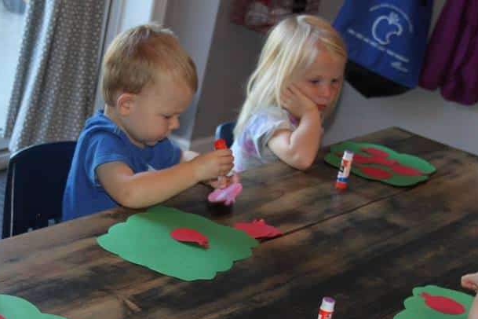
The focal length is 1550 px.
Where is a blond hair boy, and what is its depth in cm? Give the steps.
Location: (138, 130)
Edge pixels: (116, 204), (167, 30)
Apparent size = √((167 - 116)² + (204 - 30)²) = 181 px
True size ≈ 33.1 cm
Depth = focal length · true size / apparent size = 1550 · 33.1 / 181 = 283.5 cm
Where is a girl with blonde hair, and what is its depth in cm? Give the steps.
Location: (290, 93)
Edge pixels: (254, 166), (321, 19)
Apparent size = √((321 - 254)² + (166 - 19)²) = 162 px
True size ≈ 34.5 cm
Depth = focal length · true size / apparent size = 1550 · 34.5 / 162 = 330.1 cm
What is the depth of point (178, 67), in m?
2.815
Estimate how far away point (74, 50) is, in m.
4.484
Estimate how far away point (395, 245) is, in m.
2.830
